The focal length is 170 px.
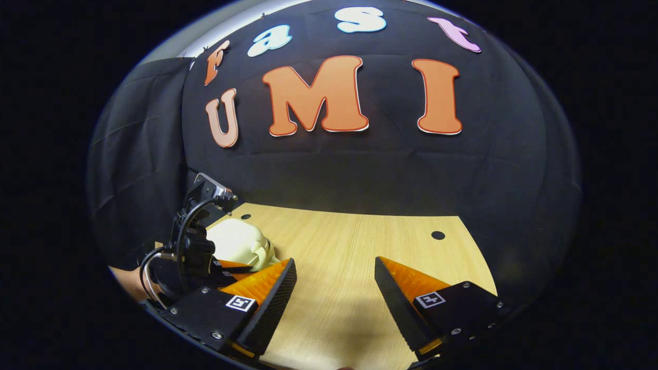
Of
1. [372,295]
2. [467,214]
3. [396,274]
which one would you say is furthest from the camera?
[467,214]

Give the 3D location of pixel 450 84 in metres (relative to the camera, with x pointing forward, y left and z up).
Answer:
(0.334, -0.385, 0.371)

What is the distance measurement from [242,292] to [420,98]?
60.5 cm

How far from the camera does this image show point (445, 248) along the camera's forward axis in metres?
0.42

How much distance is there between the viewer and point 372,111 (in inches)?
18.40

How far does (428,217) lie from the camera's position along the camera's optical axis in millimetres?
599

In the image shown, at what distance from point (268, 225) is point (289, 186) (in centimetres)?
21.0

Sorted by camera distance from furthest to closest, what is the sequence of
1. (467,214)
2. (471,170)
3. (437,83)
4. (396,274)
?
(467,214) → (471,170) → (437,83) → (396,274)

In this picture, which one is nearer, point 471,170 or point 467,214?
point 471,170

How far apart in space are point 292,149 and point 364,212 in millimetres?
402

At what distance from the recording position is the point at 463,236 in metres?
0.45

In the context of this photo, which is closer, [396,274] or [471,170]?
[396,274]

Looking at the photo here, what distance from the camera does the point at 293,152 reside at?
617 millimetres

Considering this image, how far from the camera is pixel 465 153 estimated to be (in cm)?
43.2

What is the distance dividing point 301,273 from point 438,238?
1.555ft

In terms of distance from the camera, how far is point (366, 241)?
53.1 cm

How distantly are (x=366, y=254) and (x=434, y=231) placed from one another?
0.928ft

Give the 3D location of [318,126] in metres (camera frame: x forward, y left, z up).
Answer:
(0.539, 0.036, 0.225)

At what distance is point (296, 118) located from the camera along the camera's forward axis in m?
0.54

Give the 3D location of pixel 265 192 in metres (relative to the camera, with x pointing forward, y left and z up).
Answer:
(0.766, 0.303, -0.038)

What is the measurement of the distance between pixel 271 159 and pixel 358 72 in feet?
1.63

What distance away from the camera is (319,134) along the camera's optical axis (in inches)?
21.85

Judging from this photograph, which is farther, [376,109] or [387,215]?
[387,215]
